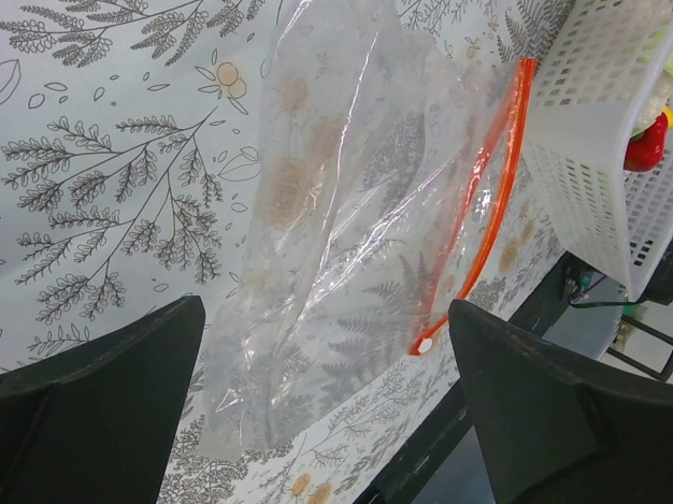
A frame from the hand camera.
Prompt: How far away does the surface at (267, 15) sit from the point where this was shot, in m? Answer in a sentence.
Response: Seen from the camera, the surface at (267, 15) lies at a depth of 0.199m.

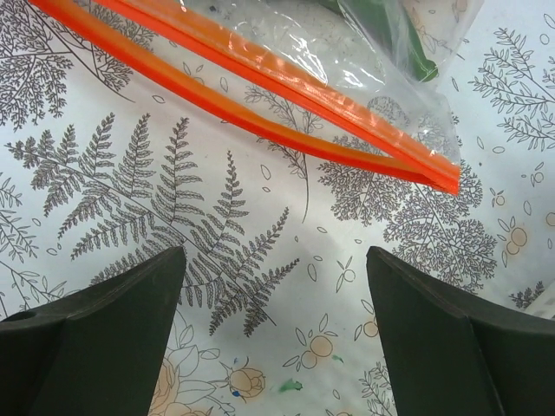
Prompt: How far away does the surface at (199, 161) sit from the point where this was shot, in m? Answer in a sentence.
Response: Seen from the camera, the surface at (199, 161) lies at a depth of 0.179m.

